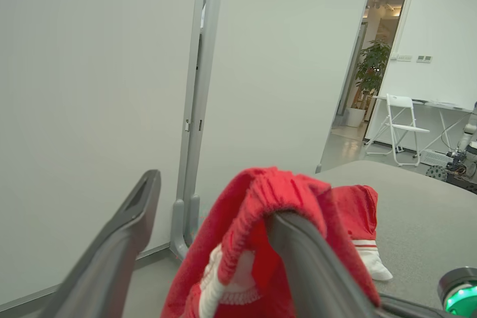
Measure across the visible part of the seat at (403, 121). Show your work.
True span ≈ 70.2 cm
Endpoints: (393, 153), (411, 100)
Span in pixels = √((411 - 393)² + (153 - 100)²) = 56 px
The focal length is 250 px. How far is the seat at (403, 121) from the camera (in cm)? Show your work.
Distance from the camera = focal length · true span / span in pixels = 250 · 70.2 / 56 = 313.4 cm
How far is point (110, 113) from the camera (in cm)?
57.4
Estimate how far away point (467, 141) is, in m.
2.024
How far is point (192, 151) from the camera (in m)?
0.790
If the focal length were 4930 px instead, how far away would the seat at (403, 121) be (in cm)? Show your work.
Distance from the camera = focal length · true span / span in pixels = 4930 · 70.2 / 56 = 6180.1 cm
